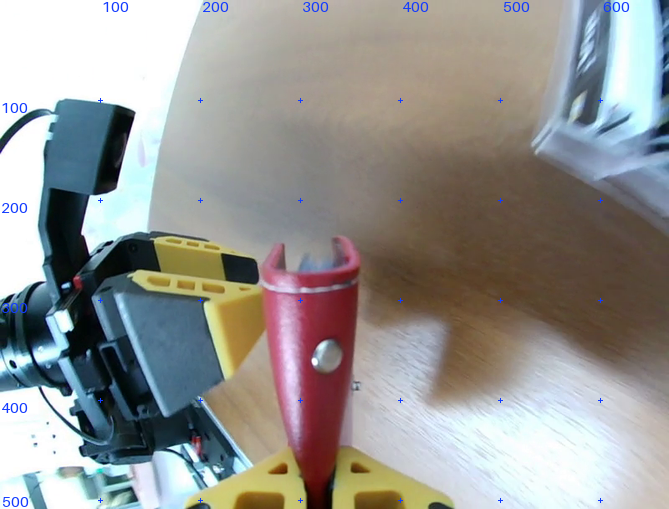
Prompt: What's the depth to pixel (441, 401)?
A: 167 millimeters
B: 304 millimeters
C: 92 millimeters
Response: A: 167 millimeters

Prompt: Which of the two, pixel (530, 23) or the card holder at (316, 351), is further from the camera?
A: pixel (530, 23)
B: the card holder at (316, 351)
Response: A: pixel (530, 23)

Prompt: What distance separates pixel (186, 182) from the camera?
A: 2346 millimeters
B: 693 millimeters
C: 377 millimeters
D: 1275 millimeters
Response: C: 377 millimeters

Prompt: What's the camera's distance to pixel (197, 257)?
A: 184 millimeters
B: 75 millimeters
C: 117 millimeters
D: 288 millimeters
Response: A: 184 millimeters

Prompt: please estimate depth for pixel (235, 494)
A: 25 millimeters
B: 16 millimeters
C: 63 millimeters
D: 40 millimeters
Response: C: 63 millimeters

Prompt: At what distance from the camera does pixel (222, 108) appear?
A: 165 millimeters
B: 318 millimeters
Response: B: 318 millimeters

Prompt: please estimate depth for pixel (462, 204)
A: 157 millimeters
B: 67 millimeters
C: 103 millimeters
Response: A: 157 millimeters

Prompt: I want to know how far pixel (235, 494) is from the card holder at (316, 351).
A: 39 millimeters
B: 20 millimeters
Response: A: 39 millimeters

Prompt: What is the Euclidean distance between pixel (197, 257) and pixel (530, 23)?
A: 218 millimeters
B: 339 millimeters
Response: A: 218 millimeters

